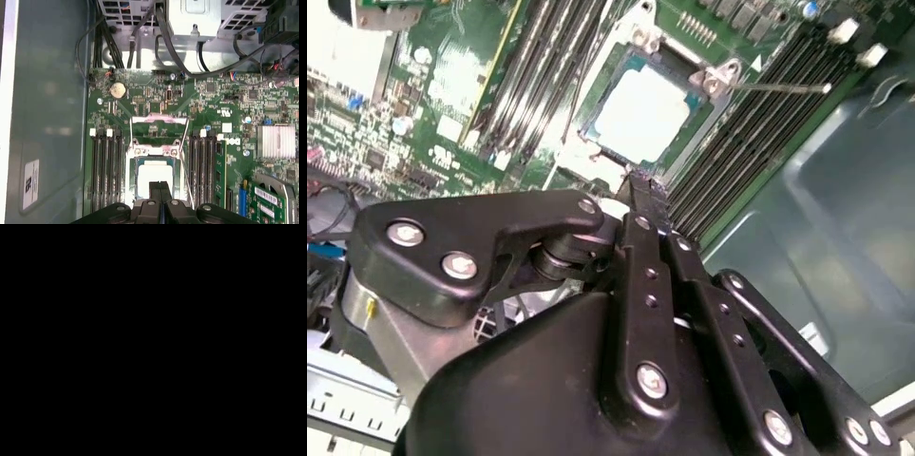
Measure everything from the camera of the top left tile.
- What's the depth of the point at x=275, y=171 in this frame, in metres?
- 0.244 metres
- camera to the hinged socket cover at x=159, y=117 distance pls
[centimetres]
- 24.1 centimetres
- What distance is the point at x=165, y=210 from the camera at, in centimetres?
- 10.9 centimetres
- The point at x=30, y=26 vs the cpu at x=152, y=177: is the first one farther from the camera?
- no
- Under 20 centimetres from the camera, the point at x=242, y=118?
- no
